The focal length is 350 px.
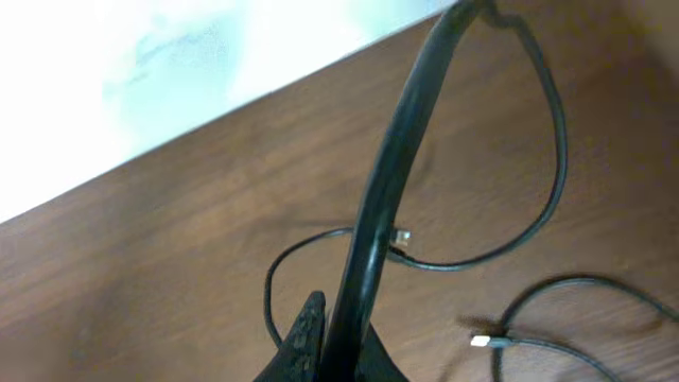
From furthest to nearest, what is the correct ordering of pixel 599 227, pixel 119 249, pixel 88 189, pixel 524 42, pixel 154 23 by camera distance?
1. pixel 88 189
2. pixel 119 249
3. pixel 524 42
4. pixel 599 227
5. pixel 154 23

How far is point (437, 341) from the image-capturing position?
0.330 meters

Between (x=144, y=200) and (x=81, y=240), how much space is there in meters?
0.106

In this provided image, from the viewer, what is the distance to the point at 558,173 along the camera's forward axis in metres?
0.339

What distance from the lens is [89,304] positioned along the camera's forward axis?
42.8 cm

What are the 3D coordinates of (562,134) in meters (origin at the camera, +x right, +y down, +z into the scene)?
(0.229, -0.056, 0.346)

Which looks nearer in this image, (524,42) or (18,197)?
(524,42)

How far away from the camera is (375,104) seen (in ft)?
1.314

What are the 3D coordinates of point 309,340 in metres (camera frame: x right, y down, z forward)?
(-0.005, 0.030, 0.068)

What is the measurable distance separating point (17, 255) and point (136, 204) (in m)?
0.196

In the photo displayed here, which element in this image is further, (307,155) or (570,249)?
(307,155)

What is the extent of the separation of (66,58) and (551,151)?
0.461m

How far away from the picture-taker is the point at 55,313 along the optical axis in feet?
1.432

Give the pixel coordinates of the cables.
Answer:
[366, 228]

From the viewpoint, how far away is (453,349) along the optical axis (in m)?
0.325

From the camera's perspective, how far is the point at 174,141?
45.4 centimetres

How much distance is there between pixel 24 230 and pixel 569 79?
2.342 feet

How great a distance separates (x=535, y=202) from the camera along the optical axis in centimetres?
33.8
